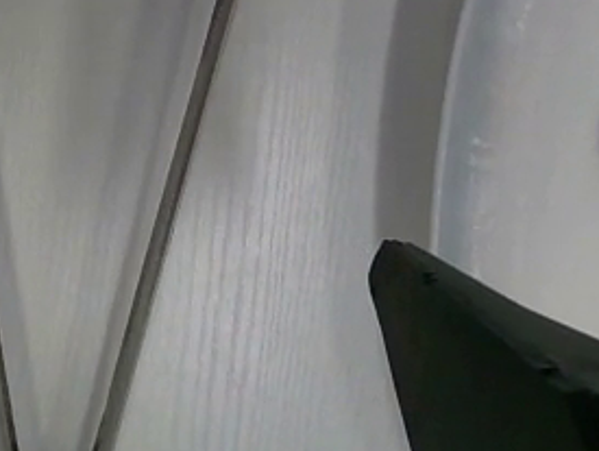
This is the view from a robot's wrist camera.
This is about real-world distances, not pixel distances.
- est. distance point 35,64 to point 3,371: 4 inches.
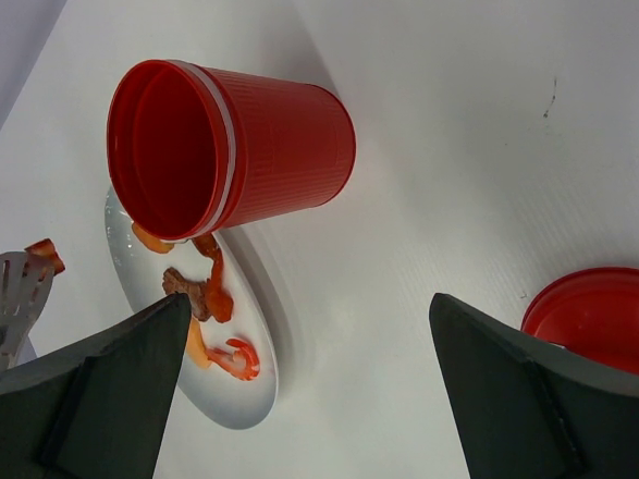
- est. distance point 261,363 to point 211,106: 12 inches.
